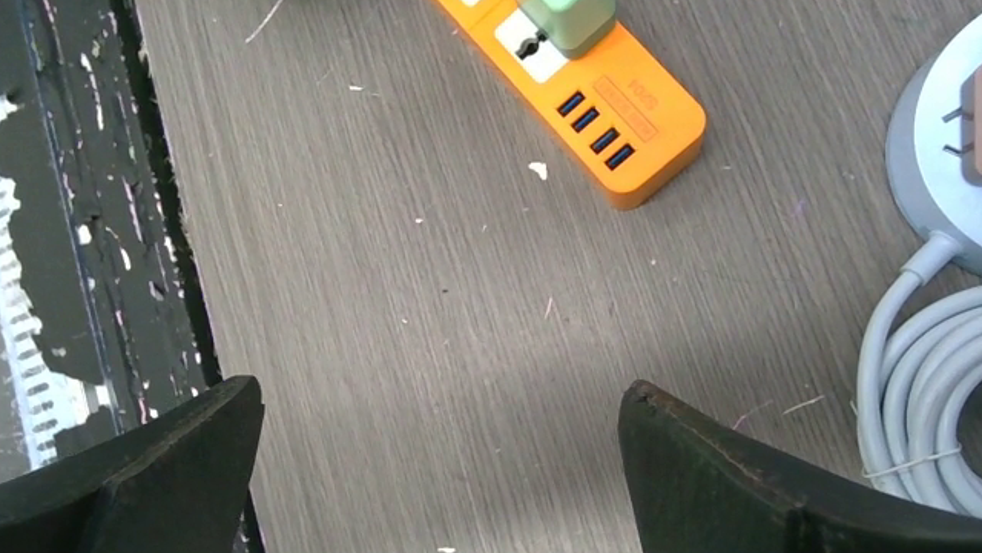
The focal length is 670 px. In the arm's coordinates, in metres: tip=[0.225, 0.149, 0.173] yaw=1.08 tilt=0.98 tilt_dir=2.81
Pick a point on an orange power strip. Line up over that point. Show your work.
Orange power strip: pixel (625, 117)
Where the gripper would land: (524, 383)
Gap right in the image ≈ 0.048 m
Gap up in the image ≈ 0.108 m
Image right, in the arm's axes = (cos(yaw), sin(yaw)) = (cos(1.08), sin(1.08)) = (0.471, 0.882)
Image up, in the arm's axes = (-sin(yaw), cos(yaw)) = (-0.882, 0.471)
Move = gap right × image right + gap up × image up = 0.048 × (0.471, 0.882) + 0.108 × (-0.882, 0.471) = (-0.073, 0.093) m
Goal = tip + move = (0.225, 0.149) + (-0.073, 0.093) = (0.152, 0.242) m
Length of the move = √((-0.073)² + 0.093²) = 0.118 m
Lined up before the move (within 0.02 m)? 0.118 ≥ 0.02, so no
